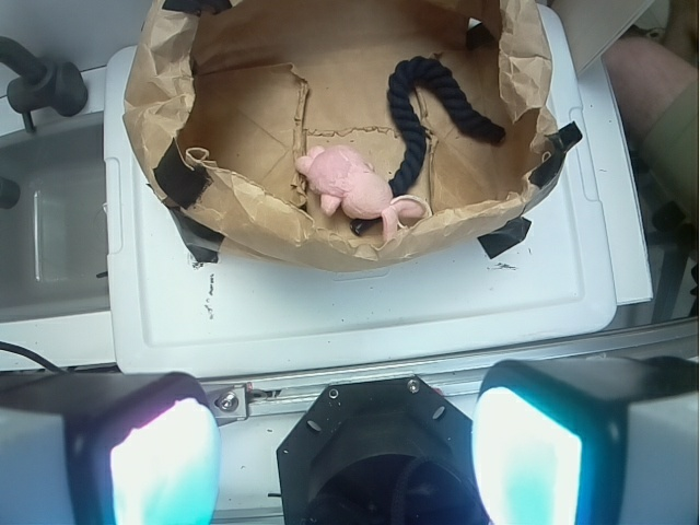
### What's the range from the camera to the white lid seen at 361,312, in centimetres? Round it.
29

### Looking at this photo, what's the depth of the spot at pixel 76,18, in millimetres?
269

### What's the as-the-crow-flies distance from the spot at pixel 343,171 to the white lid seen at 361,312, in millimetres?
110

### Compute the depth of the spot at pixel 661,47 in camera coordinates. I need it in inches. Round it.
15

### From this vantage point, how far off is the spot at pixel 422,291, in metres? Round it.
0.29

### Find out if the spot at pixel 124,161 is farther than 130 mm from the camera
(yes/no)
Yes.

